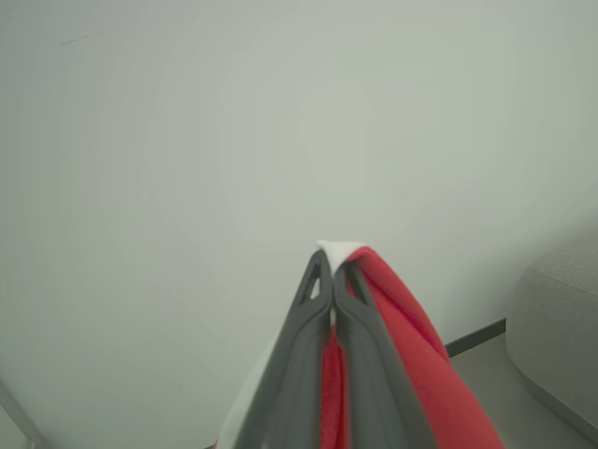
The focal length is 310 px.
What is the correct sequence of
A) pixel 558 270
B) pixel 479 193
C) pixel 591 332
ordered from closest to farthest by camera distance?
pixel 591 332 < pixel 558 270 < pixel 479 193

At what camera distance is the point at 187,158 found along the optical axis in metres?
0.58

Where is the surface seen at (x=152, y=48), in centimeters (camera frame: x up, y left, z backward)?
(28.3, 23.5, -51.9)

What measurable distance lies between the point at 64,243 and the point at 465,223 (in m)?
0.84

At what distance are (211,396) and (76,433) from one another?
11.13 inches

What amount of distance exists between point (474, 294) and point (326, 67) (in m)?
0.67

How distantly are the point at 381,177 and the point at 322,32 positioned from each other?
0.29 meters

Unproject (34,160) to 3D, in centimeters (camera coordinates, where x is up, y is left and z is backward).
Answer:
(10.7, 44.2, -54.7)

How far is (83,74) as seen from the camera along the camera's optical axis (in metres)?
0.51

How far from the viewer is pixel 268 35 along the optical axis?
0.54 metres

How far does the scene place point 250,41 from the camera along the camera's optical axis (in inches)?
21.34

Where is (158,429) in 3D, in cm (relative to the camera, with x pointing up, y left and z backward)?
(-46.2, 31.6, -68.1)

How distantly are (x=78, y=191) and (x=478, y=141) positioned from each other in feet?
2.68

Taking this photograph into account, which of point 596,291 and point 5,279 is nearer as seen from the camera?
point 596,291

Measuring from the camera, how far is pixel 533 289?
1.675ft

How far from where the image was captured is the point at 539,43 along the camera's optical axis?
62.2 cm

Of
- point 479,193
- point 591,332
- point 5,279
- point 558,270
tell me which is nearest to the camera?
point 591,332

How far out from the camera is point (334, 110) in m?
0.59

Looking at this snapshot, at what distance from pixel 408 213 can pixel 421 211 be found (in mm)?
34

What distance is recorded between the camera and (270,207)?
0.62 m

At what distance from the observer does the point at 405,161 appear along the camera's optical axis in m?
0.64

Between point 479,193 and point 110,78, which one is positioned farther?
point 479,193

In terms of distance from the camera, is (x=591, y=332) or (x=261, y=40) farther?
(x=261, y=40)
